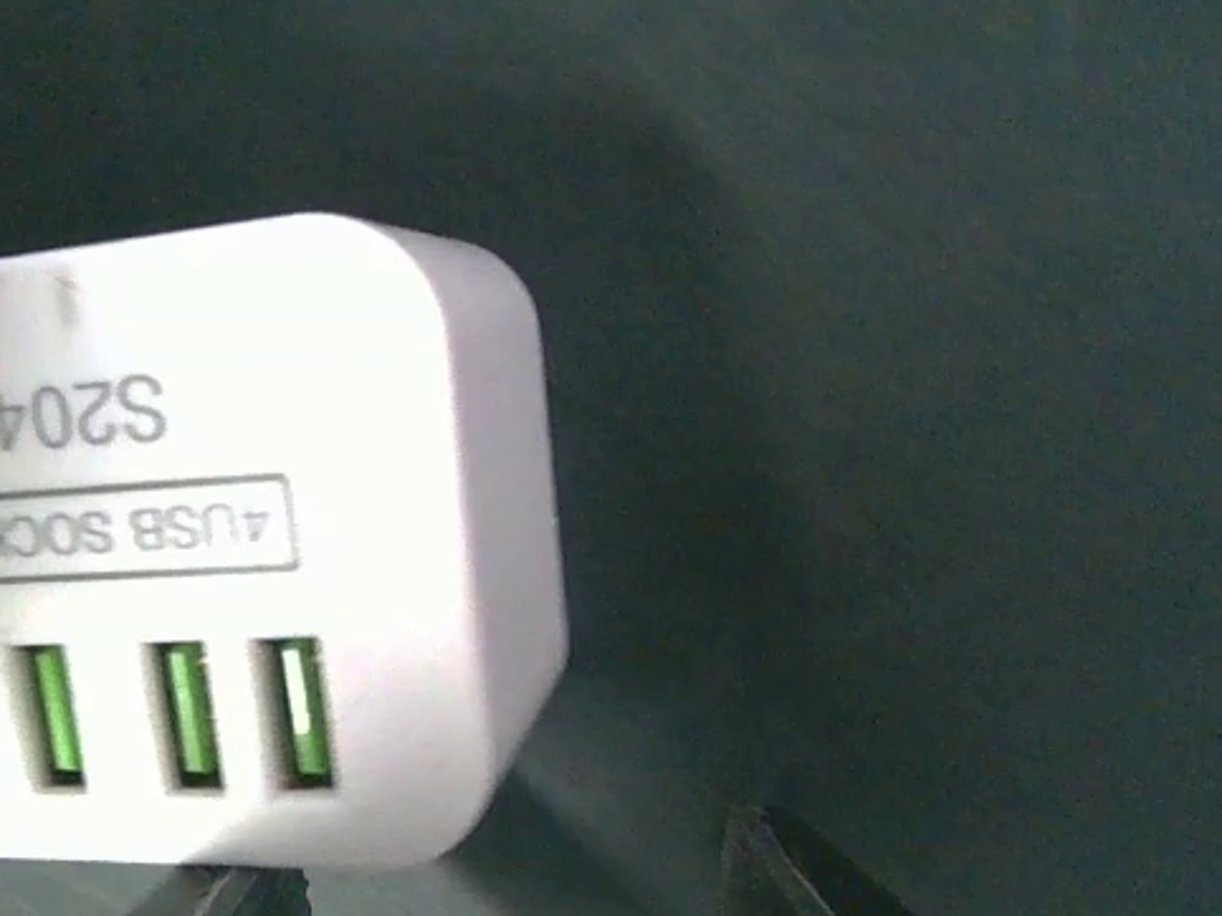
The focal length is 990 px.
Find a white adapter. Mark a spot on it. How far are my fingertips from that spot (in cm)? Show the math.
Where the fingertips would meet: at (514, 859), depth ≈ 9.6 cm
White adapter: at (178, 517), depth ≈ 6.9 cm
Ahead = object depth − fingertip depth = 6.9 − 9.6 = -2.7 cm
Right of the fingertips ≈ -2.4 cm
Down from the fingertips ≈ -3.3 cm
Total distance = √(ahead² + right² + down²) = √((-2.7)² + (-2.4)² + (-3.3)²) = 4.9 cm
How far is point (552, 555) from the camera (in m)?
0.094
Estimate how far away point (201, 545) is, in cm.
7.0
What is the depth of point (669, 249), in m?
0.091
